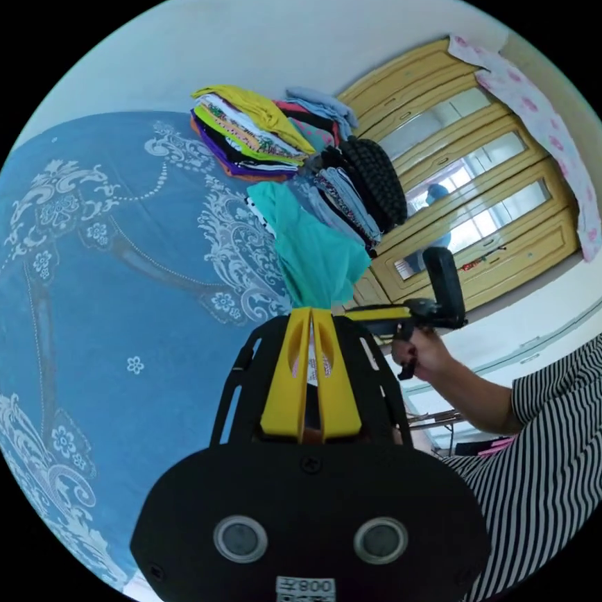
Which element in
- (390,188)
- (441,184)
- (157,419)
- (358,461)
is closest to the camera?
(358,461)

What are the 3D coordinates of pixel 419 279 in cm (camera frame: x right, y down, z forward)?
(154.0, -31.0, 225.8)

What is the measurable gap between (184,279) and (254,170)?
75.3 cm

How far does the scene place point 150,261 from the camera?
0.475 meters

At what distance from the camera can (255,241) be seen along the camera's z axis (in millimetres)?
827

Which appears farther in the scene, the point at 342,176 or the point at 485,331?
the point at 485,331

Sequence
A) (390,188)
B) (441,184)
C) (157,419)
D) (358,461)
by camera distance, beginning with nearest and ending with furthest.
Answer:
(358,461)
(157,419)
(390,188)
(441,184)

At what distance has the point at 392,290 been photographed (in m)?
2.522

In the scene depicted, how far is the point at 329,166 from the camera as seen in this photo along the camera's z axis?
1284 mm

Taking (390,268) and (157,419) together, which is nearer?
(157,419)

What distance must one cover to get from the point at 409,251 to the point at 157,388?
2.642m

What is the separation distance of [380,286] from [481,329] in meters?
1.636

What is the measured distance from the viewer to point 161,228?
0.536m

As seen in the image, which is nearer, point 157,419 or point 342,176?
point 157,419

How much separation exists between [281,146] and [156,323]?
1044mm

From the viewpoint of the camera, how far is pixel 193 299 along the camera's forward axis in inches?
20.63

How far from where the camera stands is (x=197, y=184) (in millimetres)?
719

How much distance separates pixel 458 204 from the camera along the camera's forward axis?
1621mm

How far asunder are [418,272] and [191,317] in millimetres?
2561

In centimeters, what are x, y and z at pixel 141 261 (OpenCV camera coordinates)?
(-46.0, -12.2, 45.5)

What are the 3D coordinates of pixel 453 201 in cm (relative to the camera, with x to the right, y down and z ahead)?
(168.5, -116.7, 163.9)

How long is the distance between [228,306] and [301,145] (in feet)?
3.461

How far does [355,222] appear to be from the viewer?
1358 mm
